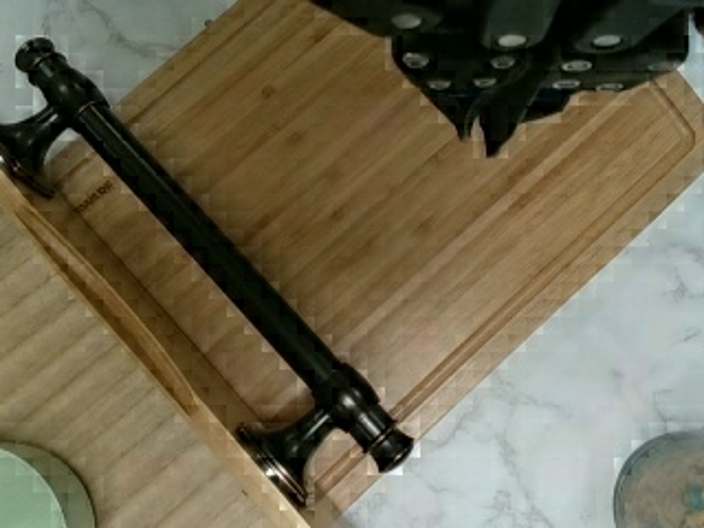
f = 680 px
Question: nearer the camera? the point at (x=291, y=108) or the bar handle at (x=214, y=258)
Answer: The bar handle at (x=214, y=258).

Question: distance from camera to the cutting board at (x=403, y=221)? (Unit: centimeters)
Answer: 44.1 centimeters.

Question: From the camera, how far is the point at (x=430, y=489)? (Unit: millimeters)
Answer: 426 millimeters.

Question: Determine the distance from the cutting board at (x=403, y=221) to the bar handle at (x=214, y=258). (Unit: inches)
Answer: 5.3 inches.

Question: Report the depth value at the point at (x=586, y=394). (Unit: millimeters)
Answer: 432 millimeters.

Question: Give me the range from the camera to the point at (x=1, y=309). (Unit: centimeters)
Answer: 41.3 centimeters.

